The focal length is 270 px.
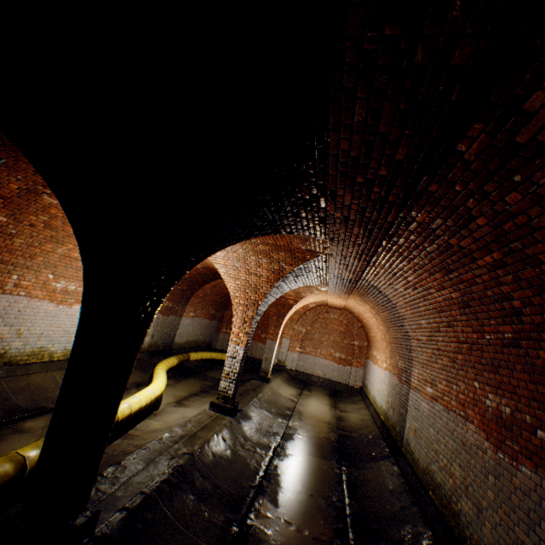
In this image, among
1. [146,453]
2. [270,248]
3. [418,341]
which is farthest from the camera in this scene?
[418,341]

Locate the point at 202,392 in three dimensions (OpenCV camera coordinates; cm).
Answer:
(-253, 432, 983)

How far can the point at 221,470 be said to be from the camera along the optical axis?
5227 mm

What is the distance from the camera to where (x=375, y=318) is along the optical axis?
35.7 ft

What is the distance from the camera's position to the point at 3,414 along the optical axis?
5.50 m

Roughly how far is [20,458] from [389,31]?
576cm

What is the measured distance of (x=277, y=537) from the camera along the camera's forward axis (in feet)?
13.8

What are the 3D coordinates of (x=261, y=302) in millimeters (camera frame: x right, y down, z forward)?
(-319, 839, 7566)

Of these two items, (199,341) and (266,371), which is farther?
(199,341)

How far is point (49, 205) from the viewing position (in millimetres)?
5855

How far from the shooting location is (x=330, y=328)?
17047mm

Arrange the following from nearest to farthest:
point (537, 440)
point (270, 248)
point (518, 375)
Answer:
point (537, 440), point (518, 375), point (270, 248)

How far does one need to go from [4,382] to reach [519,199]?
9.61 metres

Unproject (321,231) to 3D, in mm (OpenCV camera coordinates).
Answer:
(823, -694, 4578)

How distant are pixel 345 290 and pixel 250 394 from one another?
16.3 ft

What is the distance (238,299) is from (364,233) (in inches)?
180

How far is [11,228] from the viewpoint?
5.78 m

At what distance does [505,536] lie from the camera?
3164 millimetres

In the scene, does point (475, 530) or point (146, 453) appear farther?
point (146, 453)

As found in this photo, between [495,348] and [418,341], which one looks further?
[418,341]

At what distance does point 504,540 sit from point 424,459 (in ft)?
8.75

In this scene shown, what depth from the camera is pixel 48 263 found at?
270 inches

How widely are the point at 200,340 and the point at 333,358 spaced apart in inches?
320
